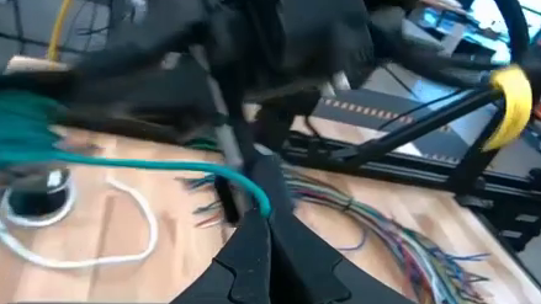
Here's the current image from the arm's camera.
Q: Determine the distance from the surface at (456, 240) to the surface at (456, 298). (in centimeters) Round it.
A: 16 cm
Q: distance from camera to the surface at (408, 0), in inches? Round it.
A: 8 in
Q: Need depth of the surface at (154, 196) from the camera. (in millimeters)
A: 459 mm
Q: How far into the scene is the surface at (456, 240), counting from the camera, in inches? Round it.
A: 24 in
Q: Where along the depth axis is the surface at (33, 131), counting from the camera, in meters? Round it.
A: 0.15 m
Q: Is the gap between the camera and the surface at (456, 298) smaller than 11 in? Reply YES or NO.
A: NO
